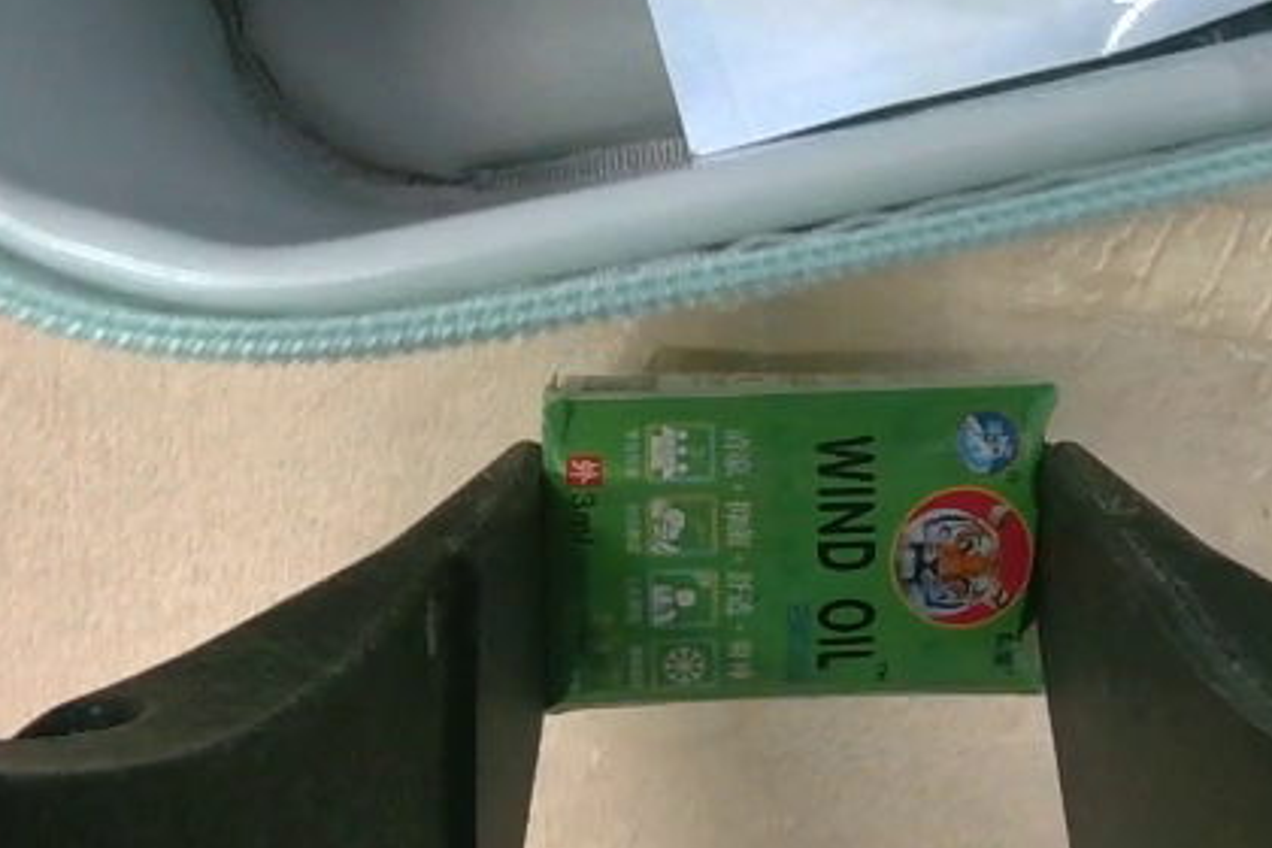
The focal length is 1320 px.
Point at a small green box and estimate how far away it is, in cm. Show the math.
Position in the image: (791, 519)
Endpoints: (799, 380), (799, 695)
Size in pixels = 695 - 380 = 315 px
True size ≈ 3.4 cm
Depth = focal length × true size / size in pixels = 1320 × 3.4 / 315 = 14.2 cm
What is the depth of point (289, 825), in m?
0.068
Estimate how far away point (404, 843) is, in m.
0.088
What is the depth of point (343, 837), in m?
0.076
